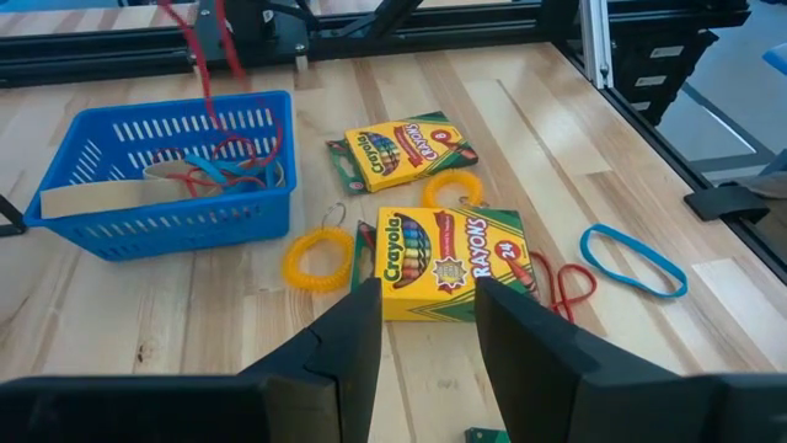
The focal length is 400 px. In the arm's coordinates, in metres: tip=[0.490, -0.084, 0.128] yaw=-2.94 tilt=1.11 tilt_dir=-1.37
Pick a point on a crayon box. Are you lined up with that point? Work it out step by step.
Crayon box: pixel (445, 260)
Where the gripper would land if it went straight down: (417, 437)
Gap right in the image ≈ 0.020 m
Gap up in the image ≈ 0.092 m
Image right, in the arm's axes = (cos(yaw), sin(yaw)) = (cos(-2.94), sin(-2.94)) = (-0.980, -0.200)
Image up, in the arm's axes = (-sin(yaw), cos(yaw)) = (0.200, -0.980)
Move = gap right · image right + gap up · image up = 0.020 · (-0.980, -0.200) + 0.092 · (0.200, -0.980) = (-0.001, -0.094) m
Target = tip + move = (0.490, -0.084) + (-0.001, -0.094) = (0.489, -0.178) m
Length of the move = √((-0.001)² + (-0.094)²) = 0.094 m
Lined up (within 0.02 m)? 0.094 ≥ 0.02, so no
